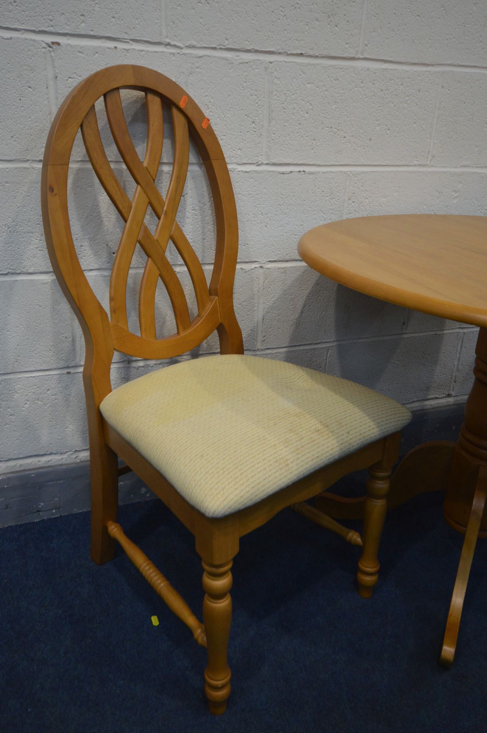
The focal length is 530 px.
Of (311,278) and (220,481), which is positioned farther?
(311,278)

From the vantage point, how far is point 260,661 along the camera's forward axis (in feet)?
3.37

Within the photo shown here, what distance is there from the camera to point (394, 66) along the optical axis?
1291mm

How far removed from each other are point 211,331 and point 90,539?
1.98 ft

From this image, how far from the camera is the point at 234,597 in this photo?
1171 millimetres

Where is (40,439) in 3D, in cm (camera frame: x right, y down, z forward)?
(-51, 18, 133)

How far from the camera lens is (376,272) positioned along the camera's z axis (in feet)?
2.78

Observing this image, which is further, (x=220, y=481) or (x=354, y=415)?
(x=354, y=415)

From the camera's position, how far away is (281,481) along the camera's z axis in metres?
0.81

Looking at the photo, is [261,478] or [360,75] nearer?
[261,478]

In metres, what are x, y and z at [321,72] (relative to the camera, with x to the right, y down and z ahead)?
(0.18, -0.69, 1.23)

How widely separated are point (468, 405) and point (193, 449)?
797 millimetres

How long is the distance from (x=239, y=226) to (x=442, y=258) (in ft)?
1.73

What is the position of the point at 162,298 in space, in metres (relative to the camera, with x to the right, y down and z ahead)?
(-0.20, -0.17, 1.30)

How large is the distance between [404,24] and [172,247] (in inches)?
30.3

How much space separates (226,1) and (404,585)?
134cm

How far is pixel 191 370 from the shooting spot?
1.07 meters

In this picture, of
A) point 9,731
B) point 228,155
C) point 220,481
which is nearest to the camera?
point 220,481

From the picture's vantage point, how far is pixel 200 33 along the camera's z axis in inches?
43.5

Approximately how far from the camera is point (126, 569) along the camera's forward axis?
48.7 inches

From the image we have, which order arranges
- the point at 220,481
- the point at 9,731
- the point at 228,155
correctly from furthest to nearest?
the point at 228,155, the point at 9,731, the point at 220,481

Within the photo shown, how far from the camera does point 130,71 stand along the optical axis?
3.26 ft

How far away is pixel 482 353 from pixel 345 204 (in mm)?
510
